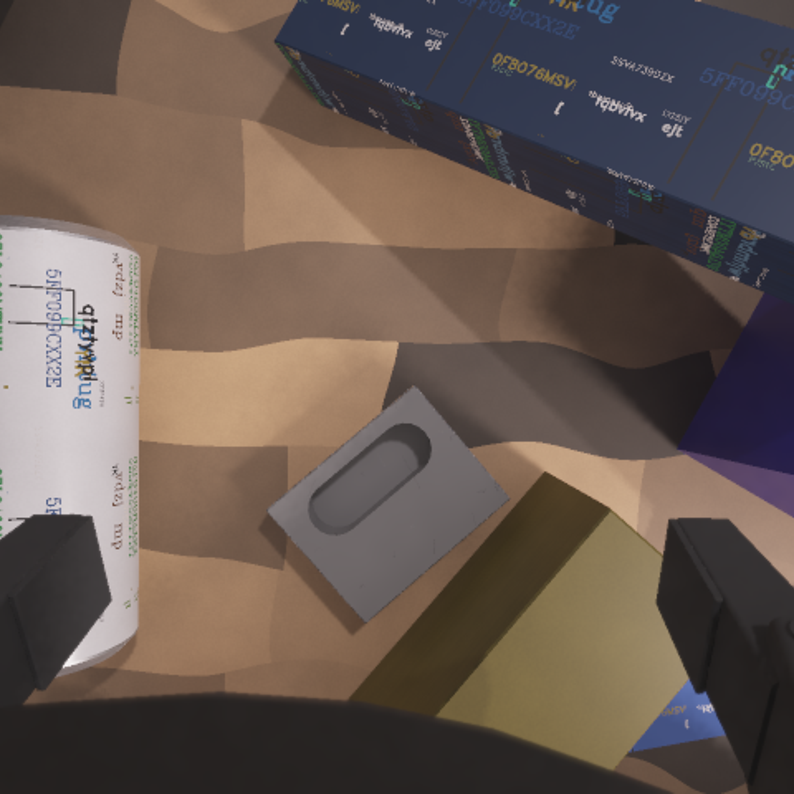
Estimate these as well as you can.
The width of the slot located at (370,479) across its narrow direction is 19 mm.
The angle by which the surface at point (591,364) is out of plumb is 90°.
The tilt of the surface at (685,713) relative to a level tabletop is 0°.
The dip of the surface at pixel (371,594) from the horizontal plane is 0°.
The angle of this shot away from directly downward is 1°.
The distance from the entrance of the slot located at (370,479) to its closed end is 13 mm.
